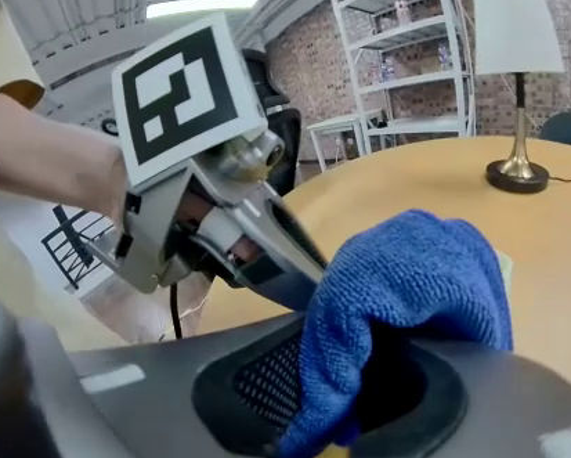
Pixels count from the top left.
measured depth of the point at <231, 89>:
3.0 inches
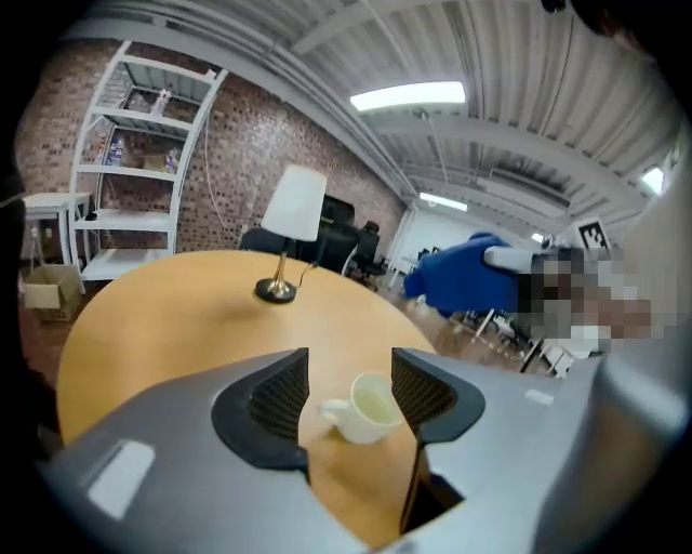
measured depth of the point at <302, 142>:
76.1 inches
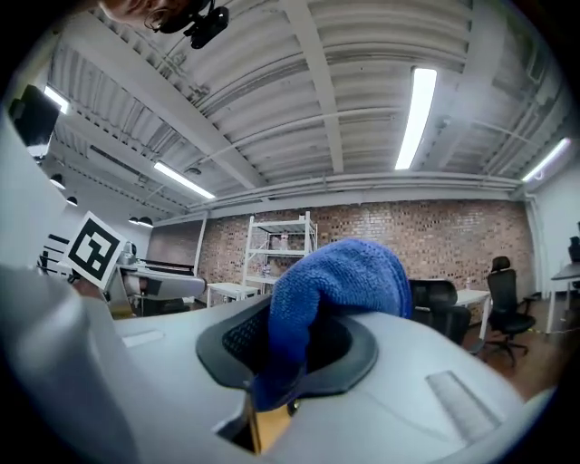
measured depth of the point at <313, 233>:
89.1 inches
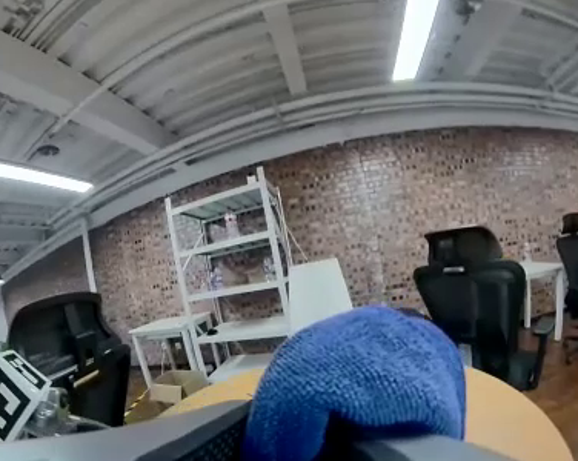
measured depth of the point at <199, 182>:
108.1 inches
